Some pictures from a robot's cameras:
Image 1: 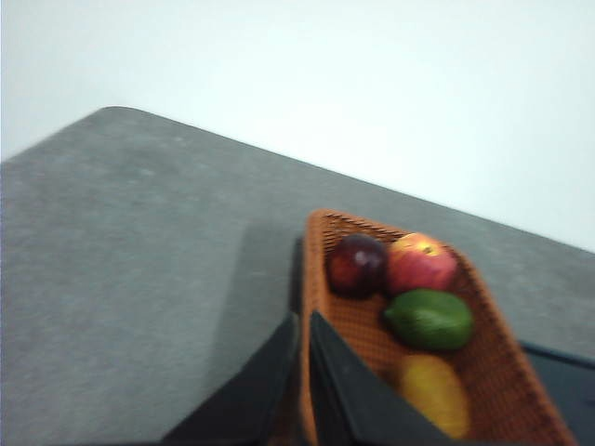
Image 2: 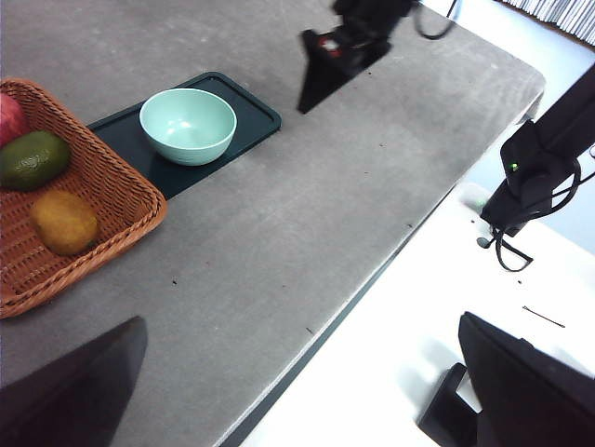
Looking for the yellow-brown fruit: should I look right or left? left
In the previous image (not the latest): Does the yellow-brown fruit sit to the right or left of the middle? right
